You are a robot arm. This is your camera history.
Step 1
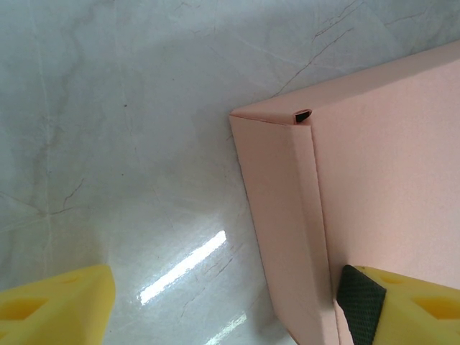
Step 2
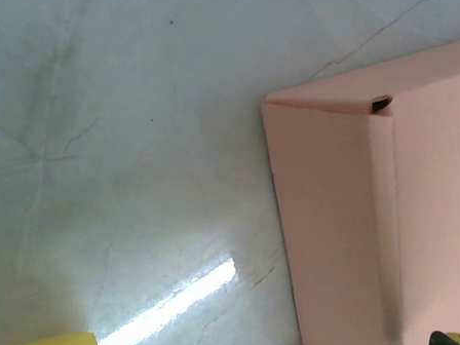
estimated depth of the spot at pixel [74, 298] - 9.8 cm
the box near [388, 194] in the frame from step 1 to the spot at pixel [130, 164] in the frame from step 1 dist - 8.6 cm
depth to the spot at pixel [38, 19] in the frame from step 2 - 8.5 cm
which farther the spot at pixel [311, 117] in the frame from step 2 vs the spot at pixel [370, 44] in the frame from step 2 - the spot at pixel [370, 44] in the frame from step 2
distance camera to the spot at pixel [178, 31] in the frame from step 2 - 9.8 cm
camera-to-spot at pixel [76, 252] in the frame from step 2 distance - 9.6 cm
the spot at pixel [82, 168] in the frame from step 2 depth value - 9.4 cm
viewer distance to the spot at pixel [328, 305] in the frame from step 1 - 9.3 cm
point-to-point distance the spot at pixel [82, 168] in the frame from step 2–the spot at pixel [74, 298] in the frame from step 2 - 3.2 cm
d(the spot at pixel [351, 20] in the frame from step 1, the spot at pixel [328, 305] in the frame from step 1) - 11.3 cm
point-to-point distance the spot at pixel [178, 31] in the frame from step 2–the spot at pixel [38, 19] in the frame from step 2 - 2.9 cm
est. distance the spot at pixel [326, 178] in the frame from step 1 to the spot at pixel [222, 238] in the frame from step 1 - 5.5 cm
